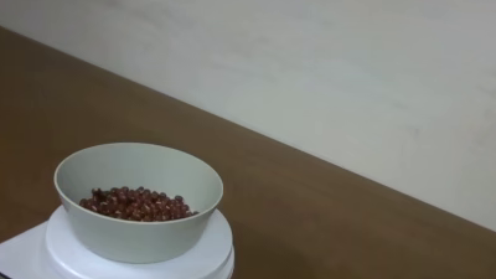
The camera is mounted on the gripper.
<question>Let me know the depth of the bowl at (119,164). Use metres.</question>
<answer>I'd say 0.347 metres.</answer>
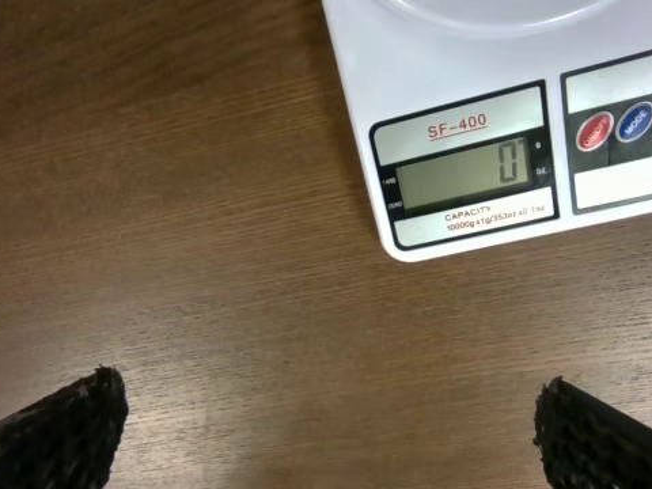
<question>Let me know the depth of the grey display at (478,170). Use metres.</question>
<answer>I'd say 0.178 metres.</answer>
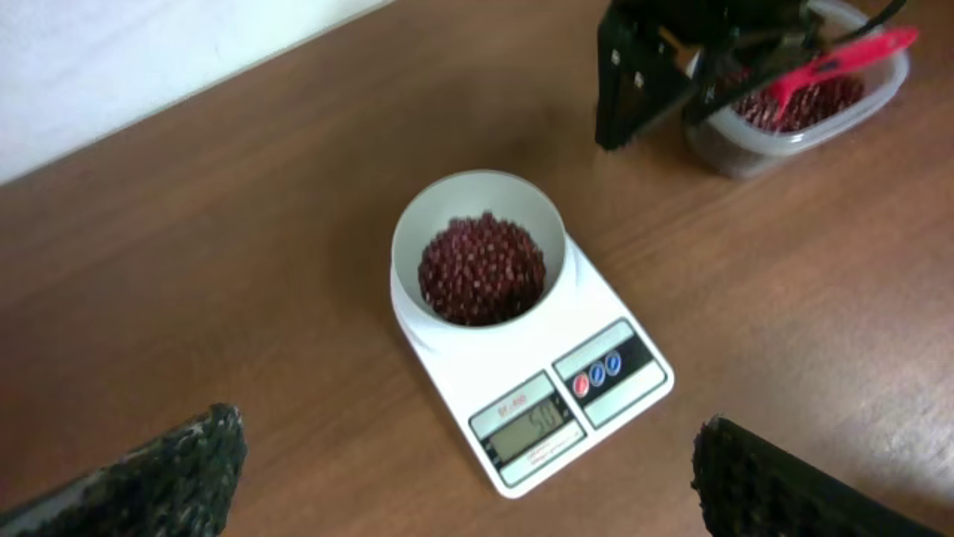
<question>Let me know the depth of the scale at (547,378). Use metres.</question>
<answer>I'd say 0.355 metres.</answer>
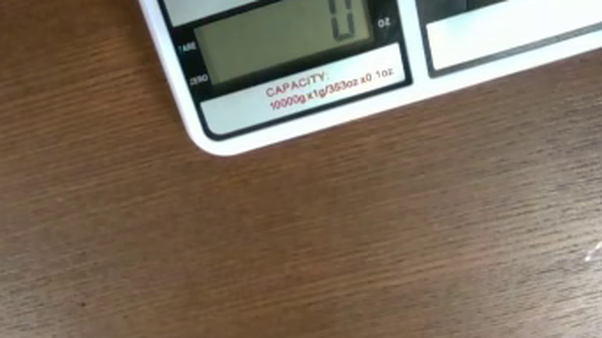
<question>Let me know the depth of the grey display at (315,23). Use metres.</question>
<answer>I'd say 0.174 metres.</answer>
